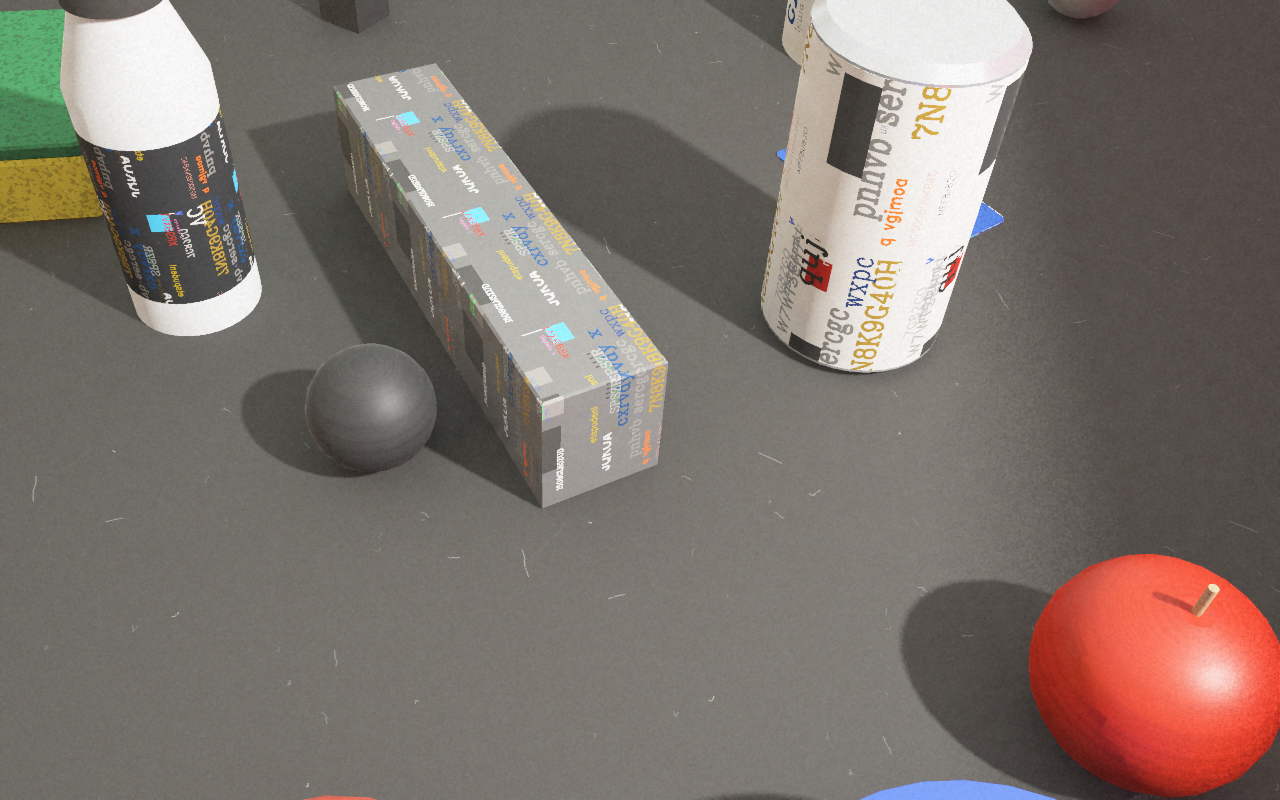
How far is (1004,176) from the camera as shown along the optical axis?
1.655ft

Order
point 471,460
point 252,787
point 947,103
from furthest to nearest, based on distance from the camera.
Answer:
point 471,460
point 947,103
point 252,787

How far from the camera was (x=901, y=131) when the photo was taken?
340 millimetres

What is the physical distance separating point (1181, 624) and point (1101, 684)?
0.02 m

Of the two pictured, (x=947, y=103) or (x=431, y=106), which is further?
(x=431, y=106)

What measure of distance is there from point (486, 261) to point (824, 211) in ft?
0.35

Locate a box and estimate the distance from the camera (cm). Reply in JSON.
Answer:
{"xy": [502, 286], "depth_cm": 36.4}

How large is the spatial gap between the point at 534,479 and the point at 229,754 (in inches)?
4.55

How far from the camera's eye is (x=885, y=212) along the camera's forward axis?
0.36m

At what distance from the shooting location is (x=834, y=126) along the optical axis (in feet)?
1.15

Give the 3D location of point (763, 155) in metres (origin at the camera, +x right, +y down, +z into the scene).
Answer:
(0.053, -0.105, 0.505)

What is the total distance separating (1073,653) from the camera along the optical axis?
29.1cm

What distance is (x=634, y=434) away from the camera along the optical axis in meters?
0.36

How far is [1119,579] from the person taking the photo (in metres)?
0.29

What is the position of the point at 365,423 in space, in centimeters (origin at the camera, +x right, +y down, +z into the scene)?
(-8.1, 0.7, 34.4)

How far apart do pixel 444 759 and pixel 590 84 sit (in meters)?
0.33

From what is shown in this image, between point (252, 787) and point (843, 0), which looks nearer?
point (252, 787)

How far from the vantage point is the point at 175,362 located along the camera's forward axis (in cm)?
40.0
